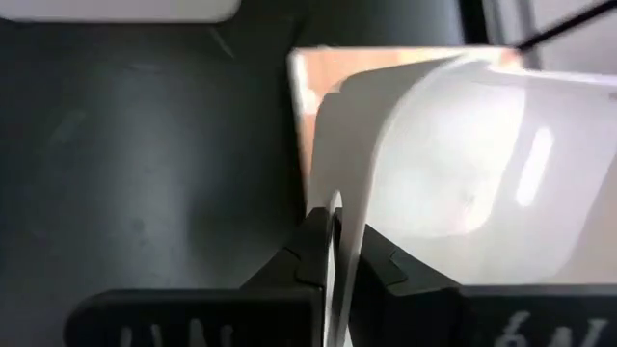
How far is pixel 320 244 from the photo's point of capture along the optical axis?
3.06 inches

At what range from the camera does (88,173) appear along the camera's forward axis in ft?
0.729

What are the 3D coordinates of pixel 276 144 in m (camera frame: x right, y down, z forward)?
(-0.023, -0.024, 0.255)

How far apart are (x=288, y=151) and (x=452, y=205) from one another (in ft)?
0.440

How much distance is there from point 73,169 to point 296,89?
0.167 metres

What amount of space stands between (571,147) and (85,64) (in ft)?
1.035

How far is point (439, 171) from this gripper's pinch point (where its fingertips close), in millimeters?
75

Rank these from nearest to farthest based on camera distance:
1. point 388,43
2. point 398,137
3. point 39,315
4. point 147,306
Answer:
point 147,306
point 398,137
point 39,315
point 388,43

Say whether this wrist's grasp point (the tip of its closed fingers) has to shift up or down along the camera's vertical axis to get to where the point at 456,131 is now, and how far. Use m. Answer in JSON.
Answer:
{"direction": "up", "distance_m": 0.039}

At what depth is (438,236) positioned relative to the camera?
6.53 inches

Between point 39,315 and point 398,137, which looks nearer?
point 398,137

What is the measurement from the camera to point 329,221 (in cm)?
9.4

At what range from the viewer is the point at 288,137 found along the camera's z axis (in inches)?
10.14

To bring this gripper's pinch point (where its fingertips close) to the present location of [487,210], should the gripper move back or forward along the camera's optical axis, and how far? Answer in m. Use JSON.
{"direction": "forward", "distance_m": 0.063}

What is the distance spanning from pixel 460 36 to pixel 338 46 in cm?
12.8

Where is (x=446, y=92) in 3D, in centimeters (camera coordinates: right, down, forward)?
(6.3, -3.7, 14.0)

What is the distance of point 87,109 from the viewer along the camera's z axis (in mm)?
224

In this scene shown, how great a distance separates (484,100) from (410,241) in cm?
7.7

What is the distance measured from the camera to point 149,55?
23.6 centimetres

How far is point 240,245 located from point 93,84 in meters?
0.159

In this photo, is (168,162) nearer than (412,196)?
No

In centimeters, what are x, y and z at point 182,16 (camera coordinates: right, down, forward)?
(-9.3, -12.0, 23.9)

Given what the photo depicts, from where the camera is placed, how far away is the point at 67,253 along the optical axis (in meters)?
0.216

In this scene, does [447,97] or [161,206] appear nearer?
[447,97]

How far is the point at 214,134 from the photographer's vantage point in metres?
0.244

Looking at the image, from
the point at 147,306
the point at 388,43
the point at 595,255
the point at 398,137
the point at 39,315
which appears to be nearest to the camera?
the point at 147,306

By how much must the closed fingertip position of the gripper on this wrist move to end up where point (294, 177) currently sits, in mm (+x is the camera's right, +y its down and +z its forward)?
(-19, -15, 148)
